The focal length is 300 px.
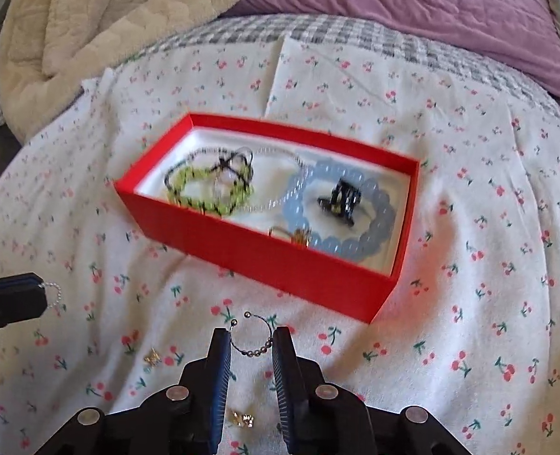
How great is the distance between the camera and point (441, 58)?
31.3cm

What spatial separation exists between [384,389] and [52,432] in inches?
8.58

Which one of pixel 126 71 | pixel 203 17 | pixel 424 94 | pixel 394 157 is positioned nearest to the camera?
pixel 394 157

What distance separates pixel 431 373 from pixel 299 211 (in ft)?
0.393

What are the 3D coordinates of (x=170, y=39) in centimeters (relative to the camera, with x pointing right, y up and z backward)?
(-18.4, 34.5, -42.5)

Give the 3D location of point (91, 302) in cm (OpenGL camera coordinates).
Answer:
(-13.8, -5.2, -17.9)

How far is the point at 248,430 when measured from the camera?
0.129 meters

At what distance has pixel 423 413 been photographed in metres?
0.063

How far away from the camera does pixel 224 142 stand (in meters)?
0.215

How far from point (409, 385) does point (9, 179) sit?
0.577 m

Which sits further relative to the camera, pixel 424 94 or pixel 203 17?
pixel 203 17

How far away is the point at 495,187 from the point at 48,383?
15.24 inches

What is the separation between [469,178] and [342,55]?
0.659 ft

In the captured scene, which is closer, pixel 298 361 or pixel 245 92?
pixel 298 361

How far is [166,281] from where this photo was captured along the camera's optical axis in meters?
0.182

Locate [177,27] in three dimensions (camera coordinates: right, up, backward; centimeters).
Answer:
(-17.7, 38.3, -43.4)

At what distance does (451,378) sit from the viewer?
13.4 centimetres

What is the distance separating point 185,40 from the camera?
397mm

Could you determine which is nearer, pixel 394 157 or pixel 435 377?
pixel 435 377

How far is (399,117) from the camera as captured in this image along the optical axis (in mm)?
271

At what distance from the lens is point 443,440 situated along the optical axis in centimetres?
5.1

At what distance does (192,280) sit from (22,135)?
66.4 cm

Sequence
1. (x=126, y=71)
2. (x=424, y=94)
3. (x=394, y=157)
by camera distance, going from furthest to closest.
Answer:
(x=126, y=71), (x=424, y=94), (x=394, y=157)
